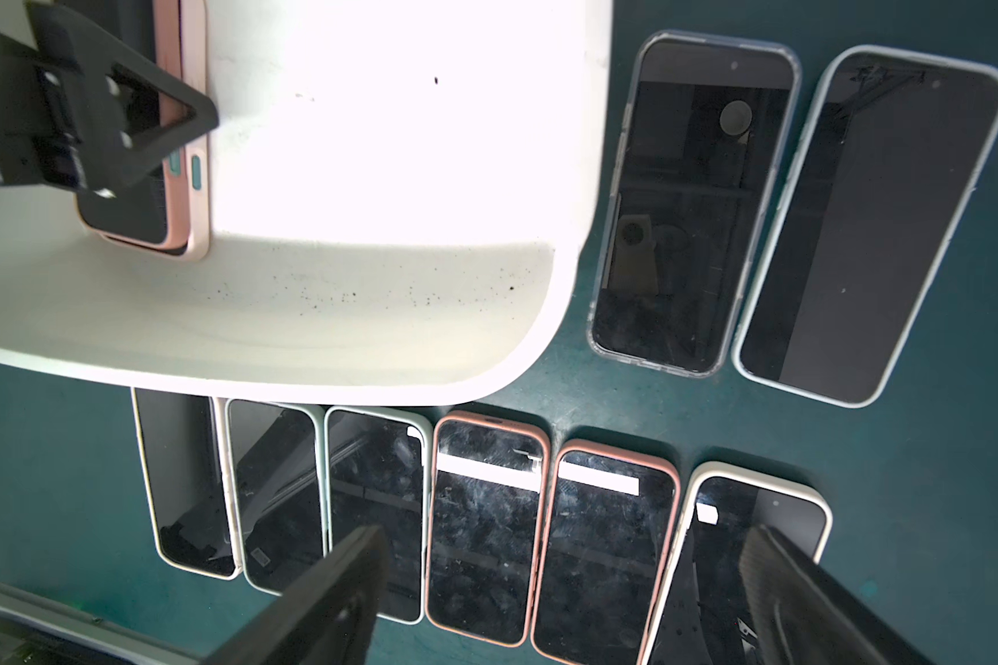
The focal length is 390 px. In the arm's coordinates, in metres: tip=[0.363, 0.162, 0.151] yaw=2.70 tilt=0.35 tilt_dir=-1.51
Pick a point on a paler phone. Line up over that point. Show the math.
Paler phone: pixel (615, 490)
Going straight down, the gripper lands at: (596, 389)
Gap right in the image: about 0.013 m
Gap up in the image: about -0.057 m
Image right, in the arm's axes = (cos(yaw), sin(yaw)) = (cos(2.70), sin(2.70)) = (-0.904, 0.427)
Image up, in the arm's axes = (-sin(yaw), cos(yaw)) = (-0.427, -0.904)
Move = gap right * image right + gap up * image up = 0.013 * (-0.904, 0.427) + (-0.057) * (-0.427, -0.904) = (0.013, 0.057) m
New position = tip + move = (0.363, 0.162) + (0.013, 0.057) = (0.376, 0.219) m
Distance to move = sqrt(0.013^2 + 0.057^2) = 0.058 m
Lined up to begin with (within 0.02 m)? 0.058 >= 0.02, so no
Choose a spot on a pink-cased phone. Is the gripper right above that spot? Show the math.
Pink-cased phone: pixel (576, 445)
Going straight down, the gripper lands at: (596, 389)
Gap right in the image: about -0.011 m
Gap up in the image: about -0.032 m
Image right, in the arm's axes = (cos(yaw), sin(yaw)) = (cos(2.70), sin(2.70)) = (-0.904, 0.427)
Image up, in the arm's axes = (-sin(yaw), cos(yaw)) = (-0.427, -0.904)
Move = gap right * image right + gap up * image up = -0.011 * (-0.904, 0.427) + (-0.032) * (-0.427, -0.904) = (0.024, 0.024) m
New position = tip + move = (0.363, 0.162) + (0.024, 0.024) = (0.387, 0.186) m
Distance to move = sqrt(0.024^2 + 0.024^2) = 0.034 m
Lined up (within 0.02 m)? 0.034 >= 0.02, so no
